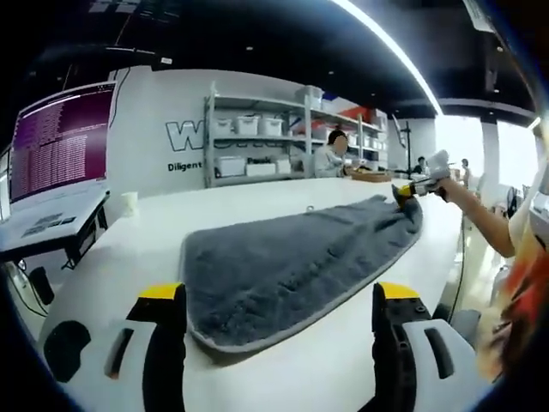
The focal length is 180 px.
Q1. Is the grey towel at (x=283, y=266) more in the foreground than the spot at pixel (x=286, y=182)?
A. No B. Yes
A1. B

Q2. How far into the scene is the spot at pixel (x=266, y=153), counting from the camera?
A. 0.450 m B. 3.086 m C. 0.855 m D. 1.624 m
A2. B

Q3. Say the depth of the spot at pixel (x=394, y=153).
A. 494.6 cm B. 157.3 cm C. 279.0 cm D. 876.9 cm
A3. A

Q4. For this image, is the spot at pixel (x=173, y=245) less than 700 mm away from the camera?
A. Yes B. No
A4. A

